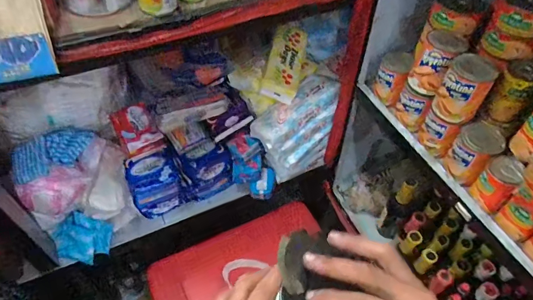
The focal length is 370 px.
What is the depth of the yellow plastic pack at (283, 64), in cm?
87.4
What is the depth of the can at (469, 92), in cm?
58.0
